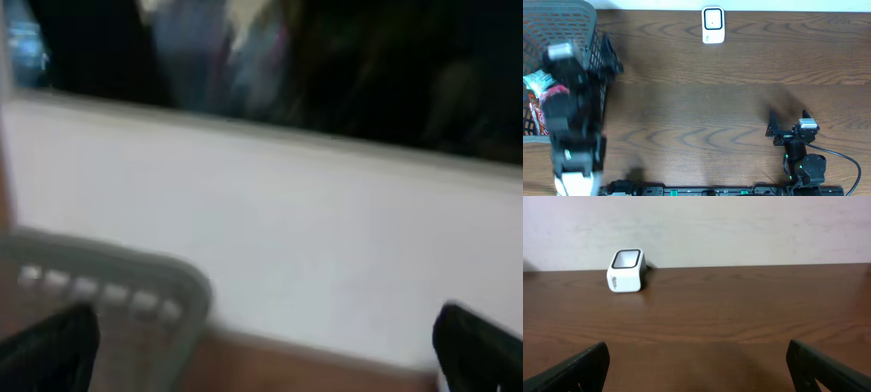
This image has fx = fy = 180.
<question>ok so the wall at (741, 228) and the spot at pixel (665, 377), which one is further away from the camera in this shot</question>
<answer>The wall at (741, 228) is deeper.</answer>
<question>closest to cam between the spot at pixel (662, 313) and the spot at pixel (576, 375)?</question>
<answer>The spot at pixel (576, 375), I think.</answer>
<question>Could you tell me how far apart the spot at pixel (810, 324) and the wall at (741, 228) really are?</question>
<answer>That's roughly 33.4 centimetres.</answer>
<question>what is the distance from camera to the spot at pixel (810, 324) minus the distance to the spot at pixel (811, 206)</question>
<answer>Close to -15.4 centimetres.</answer>
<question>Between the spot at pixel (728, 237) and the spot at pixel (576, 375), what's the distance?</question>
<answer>I'd say 54.9 centimetres.</answer>
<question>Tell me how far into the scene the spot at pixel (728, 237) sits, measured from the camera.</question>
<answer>55.5 centimetres or so.</answer>
